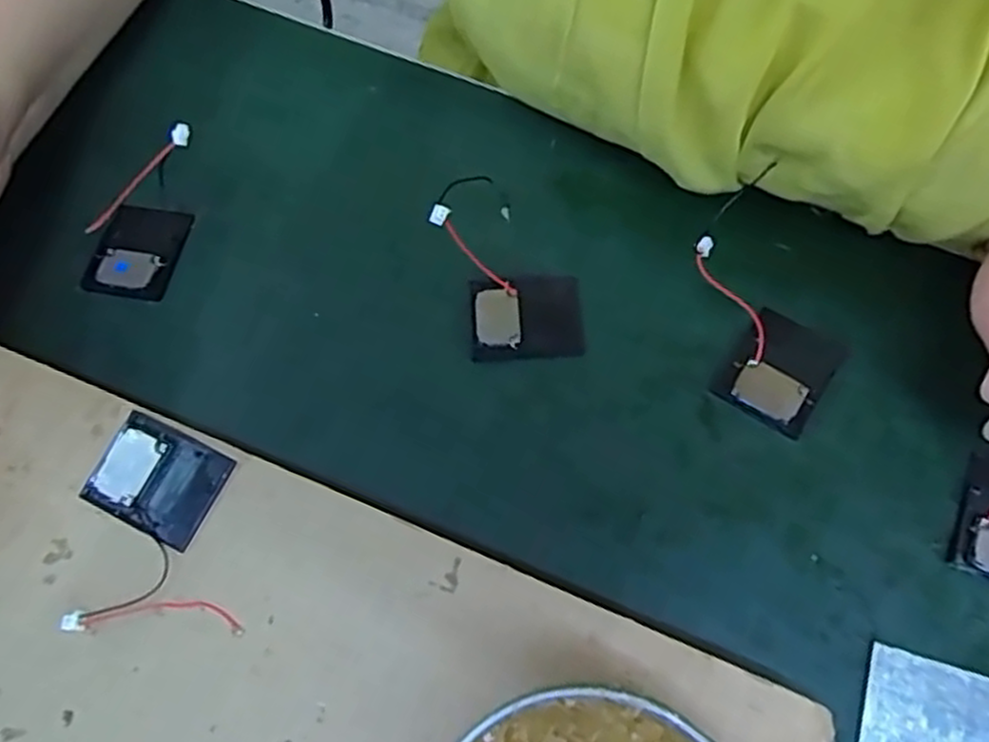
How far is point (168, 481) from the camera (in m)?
0.18
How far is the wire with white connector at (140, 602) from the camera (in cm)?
17.5
